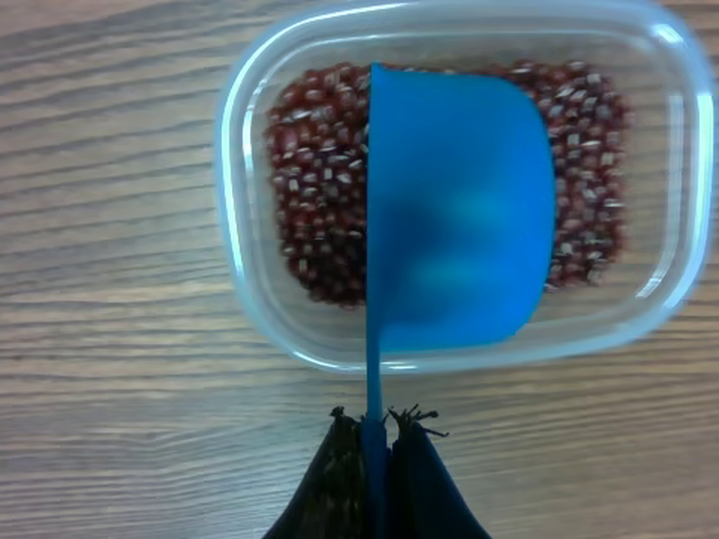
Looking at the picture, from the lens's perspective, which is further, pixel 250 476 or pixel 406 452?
pixel 250 476

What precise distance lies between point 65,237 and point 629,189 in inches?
10.28

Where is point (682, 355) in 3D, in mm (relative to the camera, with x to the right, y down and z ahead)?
(170, 46, 244)

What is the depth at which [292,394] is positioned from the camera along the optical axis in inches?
9.47

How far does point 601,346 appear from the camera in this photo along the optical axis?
0.791 feet

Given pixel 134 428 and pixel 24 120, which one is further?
pixel 134 428

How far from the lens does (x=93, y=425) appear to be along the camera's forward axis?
24.0 centimetres

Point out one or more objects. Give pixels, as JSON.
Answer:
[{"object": "scoop", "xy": [456, 225]}]

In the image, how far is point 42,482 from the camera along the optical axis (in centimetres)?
24.5

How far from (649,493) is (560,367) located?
3.80 inches

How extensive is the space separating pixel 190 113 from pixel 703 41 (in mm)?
235

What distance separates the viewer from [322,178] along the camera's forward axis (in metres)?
0.187

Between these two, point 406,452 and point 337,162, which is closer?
point 406,452

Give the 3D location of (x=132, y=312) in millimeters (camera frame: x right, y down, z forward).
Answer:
(-104, 20, 230)

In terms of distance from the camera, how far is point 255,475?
0.815ft

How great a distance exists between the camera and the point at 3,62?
20.7 centimetres

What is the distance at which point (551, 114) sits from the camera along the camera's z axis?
179 mm

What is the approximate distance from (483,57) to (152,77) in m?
0.138
